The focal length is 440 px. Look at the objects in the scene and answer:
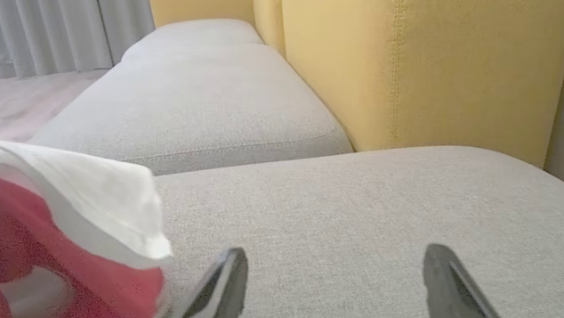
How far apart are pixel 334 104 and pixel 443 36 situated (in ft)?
1.068

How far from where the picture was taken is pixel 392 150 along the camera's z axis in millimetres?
551

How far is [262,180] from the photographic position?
0.461m

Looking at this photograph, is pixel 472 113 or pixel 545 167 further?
pixel 545 167

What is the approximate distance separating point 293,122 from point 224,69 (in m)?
0.429

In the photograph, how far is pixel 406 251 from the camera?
1.030 feet

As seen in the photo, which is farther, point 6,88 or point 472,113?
point 6,88

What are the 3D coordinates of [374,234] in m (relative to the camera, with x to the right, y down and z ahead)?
(0.074, 0.060, 0.338)

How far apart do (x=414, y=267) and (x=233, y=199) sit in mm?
187

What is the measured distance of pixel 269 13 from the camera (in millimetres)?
1835

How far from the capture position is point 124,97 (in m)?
0.929

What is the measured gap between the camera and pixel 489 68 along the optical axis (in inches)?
25.36

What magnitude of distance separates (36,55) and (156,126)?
347.5 cm

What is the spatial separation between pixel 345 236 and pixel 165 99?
0.625m

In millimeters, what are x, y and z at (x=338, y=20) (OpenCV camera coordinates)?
(108, -257, 864)

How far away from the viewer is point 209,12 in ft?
9.554

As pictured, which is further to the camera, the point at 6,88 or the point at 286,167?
the point at 6,88

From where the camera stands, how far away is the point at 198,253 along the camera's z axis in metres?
0.329

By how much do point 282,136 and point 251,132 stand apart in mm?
51

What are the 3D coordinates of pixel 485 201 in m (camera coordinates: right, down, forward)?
(0.187, 0.038, 0.386)

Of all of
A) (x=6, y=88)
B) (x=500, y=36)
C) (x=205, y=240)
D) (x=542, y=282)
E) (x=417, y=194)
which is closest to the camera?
(x=542, y=282)

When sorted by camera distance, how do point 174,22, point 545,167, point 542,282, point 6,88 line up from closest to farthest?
point 542,282
point 545,167
point 174,22
point 6,88

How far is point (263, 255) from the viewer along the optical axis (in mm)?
321
